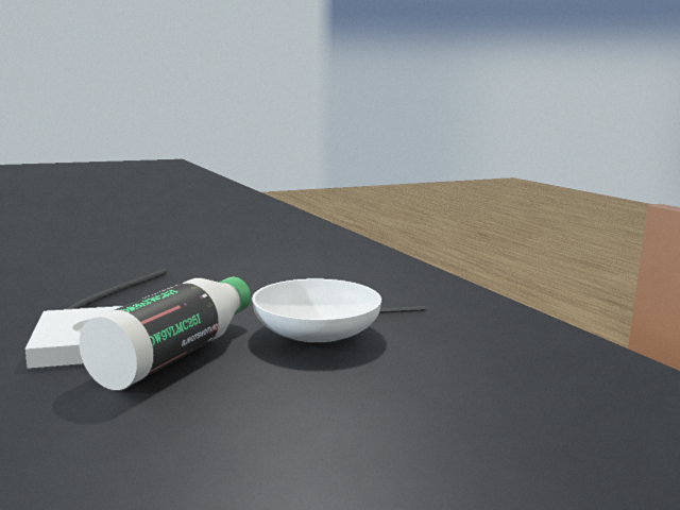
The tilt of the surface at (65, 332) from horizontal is 0 degrees.
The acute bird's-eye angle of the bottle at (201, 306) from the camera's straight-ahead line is 26 degrees.
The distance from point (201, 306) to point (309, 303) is 12.2 centimeters.
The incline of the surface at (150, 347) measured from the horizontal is 81 degrees.
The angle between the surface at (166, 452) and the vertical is 90 degrees.
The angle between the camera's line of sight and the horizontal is 15 degrees.
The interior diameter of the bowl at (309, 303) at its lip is 10.0 centimeters.
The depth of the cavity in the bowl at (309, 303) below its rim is 2.8 centimeters.
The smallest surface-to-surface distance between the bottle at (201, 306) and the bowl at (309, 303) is 0.6 centimeters.
